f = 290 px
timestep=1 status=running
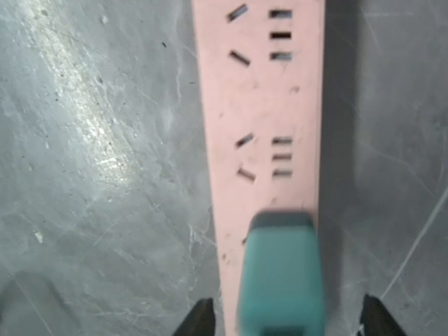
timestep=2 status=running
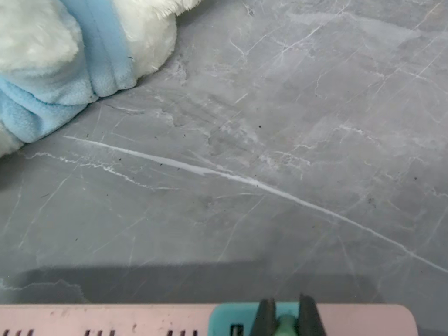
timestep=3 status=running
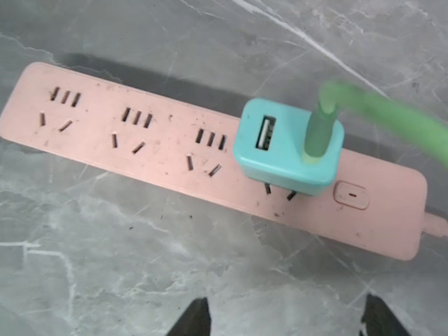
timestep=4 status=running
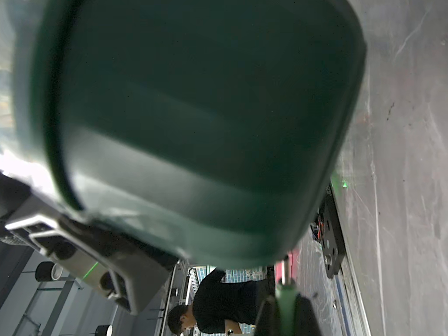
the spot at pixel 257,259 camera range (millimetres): 75
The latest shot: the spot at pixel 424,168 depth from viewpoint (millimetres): 166
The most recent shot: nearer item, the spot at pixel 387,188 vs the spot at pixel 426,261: spot at pixel 426,261
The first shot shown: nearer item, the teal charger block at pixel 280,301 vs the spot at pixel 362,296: teal charger block at pixel 280,301
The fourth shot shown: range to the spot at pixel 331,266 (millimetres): 355
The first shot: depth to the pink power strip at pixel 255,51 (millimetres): 98
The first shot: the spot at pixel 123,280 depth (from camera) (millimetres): 182
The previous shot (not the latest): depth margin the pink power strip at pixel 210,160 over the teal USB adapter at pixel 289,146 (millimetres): 51
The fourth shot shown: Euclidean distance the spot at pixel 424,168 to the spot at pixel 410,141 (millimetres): 22
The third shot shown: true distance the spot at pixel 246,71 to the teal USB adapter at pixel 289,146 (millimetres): 102
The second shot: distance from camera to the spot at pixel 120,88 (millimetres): 243
